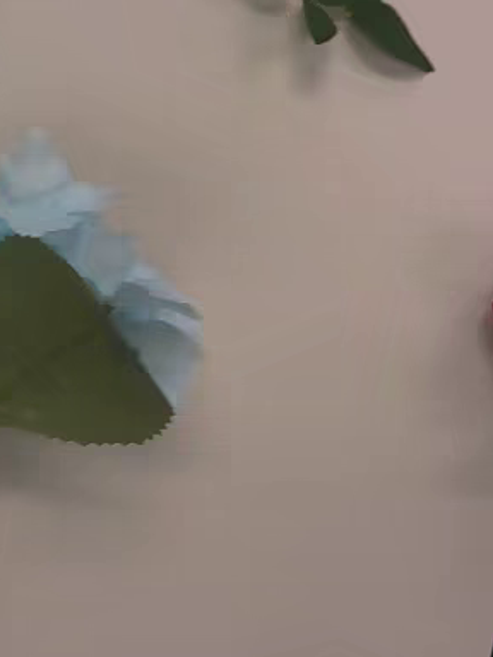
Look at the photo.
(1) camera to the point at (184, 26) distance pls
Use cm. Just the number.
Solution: 38.4
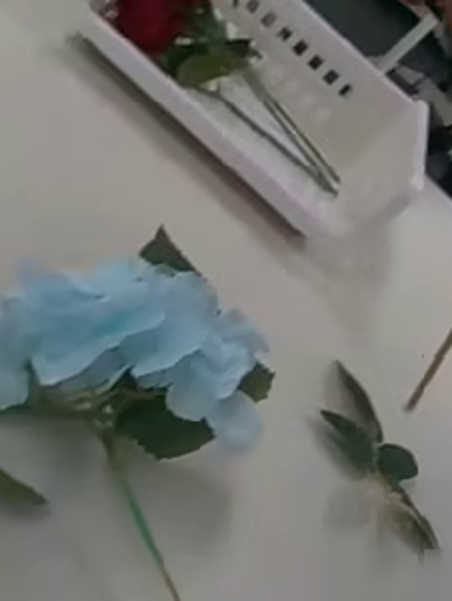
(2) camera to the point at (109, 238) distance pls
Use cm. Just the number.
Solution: 57.4
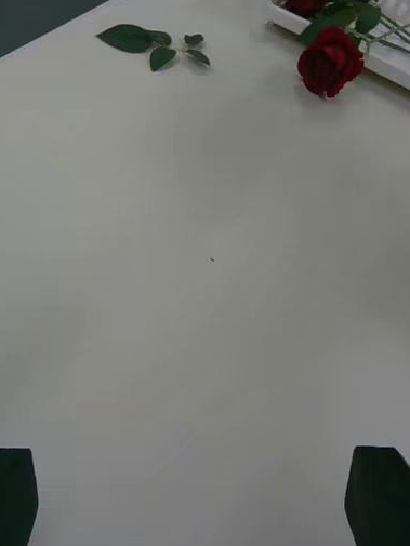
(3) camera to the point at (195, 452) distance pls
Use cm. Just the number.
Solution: 33.6
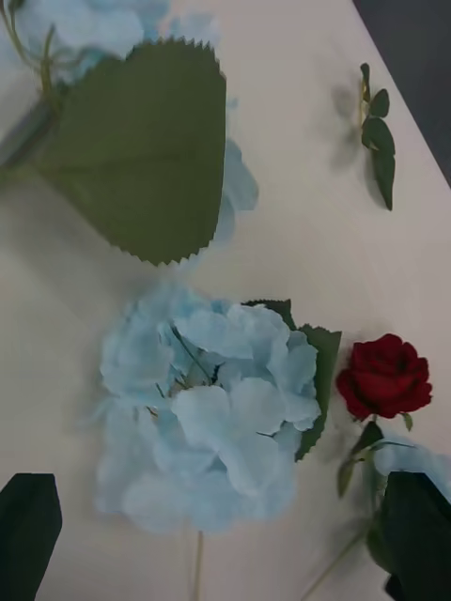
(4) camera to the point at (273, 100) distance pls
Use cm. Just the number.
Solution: 31.3
